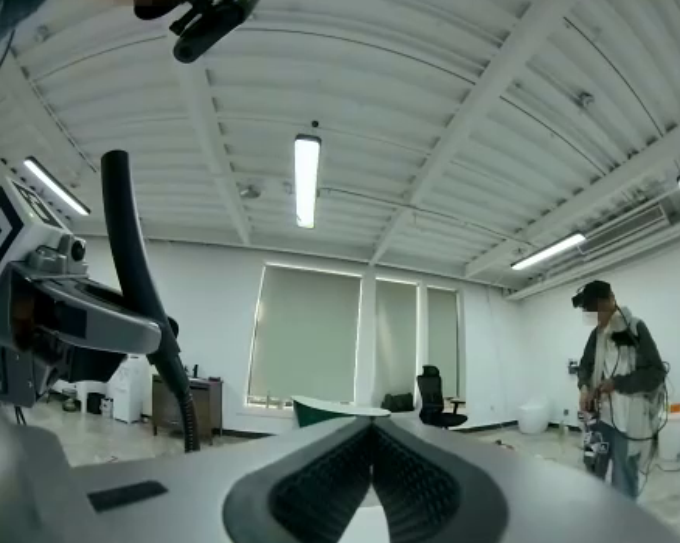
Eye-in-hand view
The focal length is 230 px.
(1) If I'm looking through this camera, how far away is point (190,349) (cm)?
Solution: 301.1 centimetres
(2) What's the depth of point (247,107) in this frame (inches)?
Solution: 66.0 inches
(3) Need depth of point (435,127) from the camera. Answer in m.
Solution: 1.681 metres
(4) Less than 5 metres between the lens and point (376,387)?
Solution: yes
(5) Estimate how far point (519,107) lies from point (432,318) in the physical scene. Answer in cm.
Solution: 331.9 centimetres
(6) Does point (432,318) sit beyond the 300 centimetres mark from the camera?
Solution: yes
